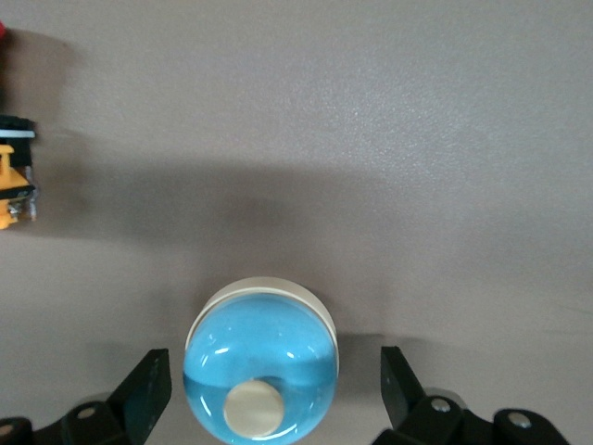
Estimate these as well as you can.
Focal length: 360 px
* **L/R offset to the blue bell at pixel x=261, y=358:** 0.2 cm left.
